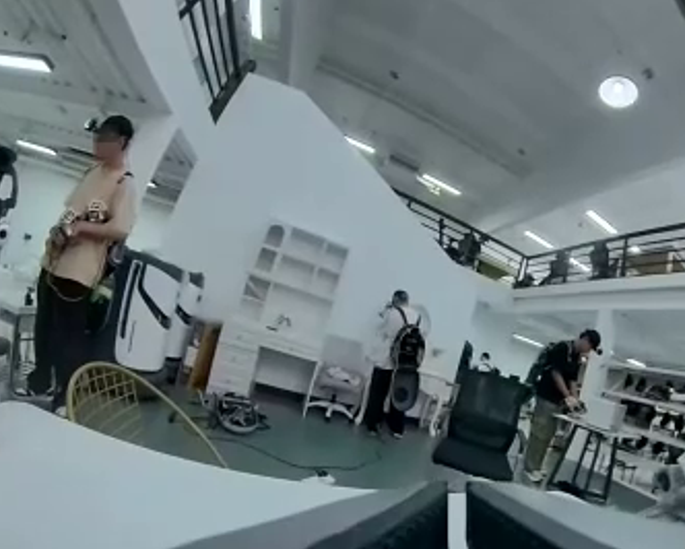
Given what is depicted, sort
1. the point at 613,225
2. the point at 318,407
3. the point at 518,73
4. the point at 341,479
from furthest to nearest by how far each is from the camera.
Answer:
the point at 613,225
the point at 518,73
the point at 318,407
the point at 341,479

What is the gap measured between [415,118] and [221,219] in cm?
484.1

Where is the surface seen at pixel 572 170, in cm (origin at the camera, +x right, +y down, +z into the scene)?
(426.8, -225.5, 486.5)

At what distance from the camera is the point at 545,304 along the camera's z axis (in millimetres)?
4428

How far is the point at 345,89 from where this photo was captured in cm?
662.7

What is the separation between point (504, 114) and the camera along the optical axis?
5094 millimetres

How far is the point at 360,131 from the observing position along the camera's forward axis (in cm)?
776.8

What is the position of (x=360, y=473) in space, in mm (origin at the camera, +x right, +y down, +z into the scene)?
(49, 1427, 1997)

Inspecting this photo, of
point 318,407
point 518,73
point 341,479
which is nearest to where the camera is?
point 341,479

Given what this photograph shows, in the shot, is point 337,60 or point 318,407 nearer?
point 318,407

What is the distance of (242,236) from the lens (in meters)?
3.601

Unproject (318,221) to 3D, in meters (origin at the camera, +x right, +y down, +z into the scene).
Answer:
(-0.282, -0.610, 3.756)

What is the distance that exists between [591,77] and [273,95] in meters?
4.529

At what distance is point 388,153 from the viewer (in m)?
7.995

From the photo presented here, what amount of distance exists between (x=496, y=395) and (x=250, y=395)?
2552mm

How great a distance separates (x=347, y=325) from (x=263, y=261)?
118.4 centimetres

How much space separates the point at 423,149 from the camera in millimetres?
7271

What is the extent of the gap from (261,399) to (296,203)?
2191mm

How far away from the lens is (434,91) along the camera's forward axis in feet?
18.221

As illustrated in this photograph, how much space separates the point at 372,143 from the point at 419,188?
5.911ft

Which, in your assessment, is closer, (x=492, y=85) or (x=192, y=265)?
(x=192, y=265)

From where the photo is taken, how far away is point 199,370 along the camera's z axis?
293.5 centimetres

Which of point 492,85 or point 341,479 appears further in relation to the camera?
point 492,85
